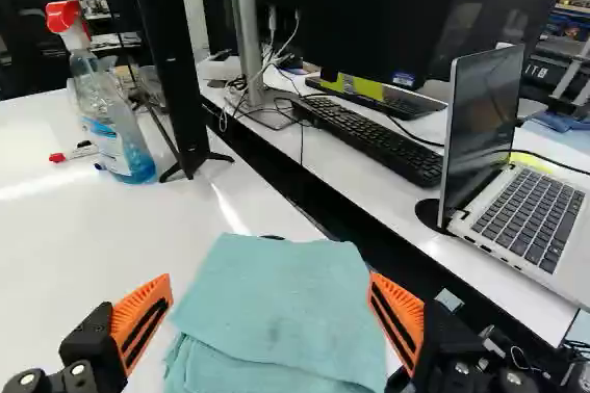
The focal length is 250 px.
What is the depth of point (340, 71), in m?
0.52
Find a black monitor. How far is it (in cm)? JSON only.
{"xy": [173, 70], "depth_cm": 31.8}
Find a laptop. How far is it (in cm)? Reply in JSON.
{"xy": [521, 205], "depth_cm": 40.0}
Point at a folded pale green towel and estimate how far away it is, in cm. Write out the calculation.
Pixel: (274, 330)
Opposite edges: (175, 338), (386, 352)
Span in the image = sqrt((386 - 175)^2 + (352 - 338)^2) = 211 px
Real span ≈ 21.2 cm
Depth = focal length * real span / span in the image = 250 * 21.2 / 211 = 25.1 cm
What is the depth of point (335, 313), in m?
0.26
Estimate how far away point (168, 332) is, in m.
0.28
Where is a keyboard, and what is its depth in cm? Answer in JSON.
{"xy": [372, 138], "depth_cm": 53.2}
